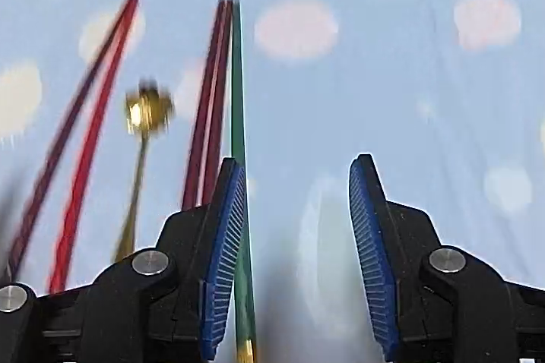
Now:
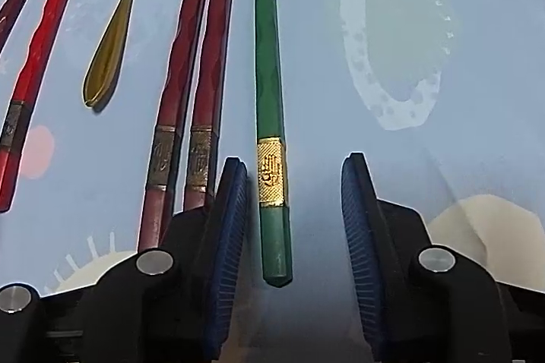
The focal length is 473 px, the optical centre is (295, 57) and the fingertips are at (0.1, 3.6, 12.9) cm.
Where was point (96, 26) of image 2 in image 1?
[108, 242]
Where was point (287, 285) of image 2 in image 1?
out of view
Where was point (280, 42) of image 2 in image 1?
[252, 270]
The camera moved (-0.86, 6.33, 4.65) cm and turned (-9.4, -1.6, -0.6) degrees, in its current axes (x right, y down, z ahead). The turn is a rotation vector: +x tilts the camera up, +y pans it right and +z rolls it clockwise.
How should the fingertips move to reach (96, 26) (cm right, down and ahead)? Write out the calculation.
Match in image 1: (108, 242)
Lens distortion: too large to triangulate
Depth by eye ≈ 16.6 cm
Right of the camera ≈ -7.5 cm
Down from the camera ≈ -1.1 cm
Offset = (right, down, depth) − fingertips = (-7.5, -1.1, 16.6) − (0.1, 3.6, 12.9) = (-7.6, -4.7, 3.7) cm
Between the fingers? no
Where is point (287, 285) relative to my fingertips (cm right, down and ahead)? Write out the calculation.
Match in image 1: out of view, so can't triangulate
Depth by eye ≈ 11.1 cm
Right of the camera ≈ -0.2 cm
Down from the camera ≈ 5.9 cm
Offset = (right, down, depth) − fingertips = (-0.2, 5.9, 11.1) − (0.1, 3.6, 12.9) = (-0.3, 2.3, -1.8) cm
Between the fingers? maybe
